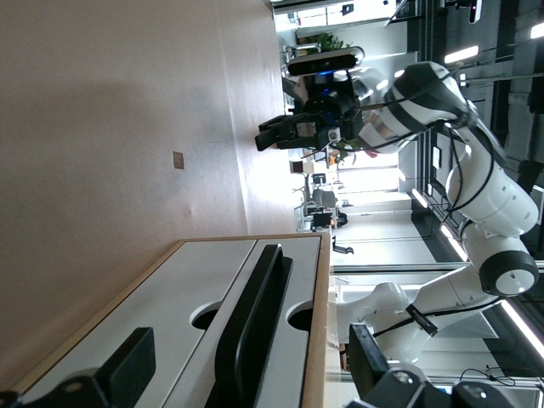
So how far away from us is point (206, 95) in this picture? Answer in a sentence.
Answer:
From where the picture was taken, point (206, 95) is about 58.5 centimetres away.
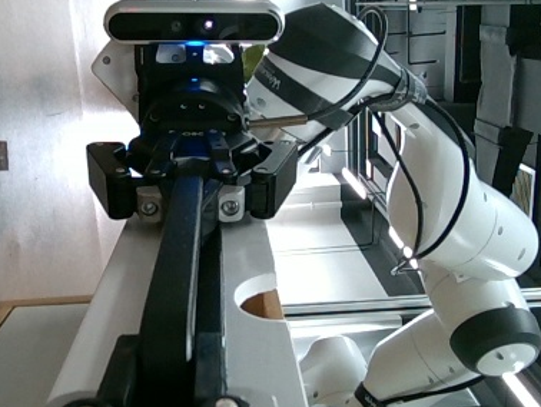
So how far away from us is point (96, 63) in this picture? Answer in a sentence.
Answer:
From where the picture was taken, point (96, 63) is about 35.1 centimetres away.
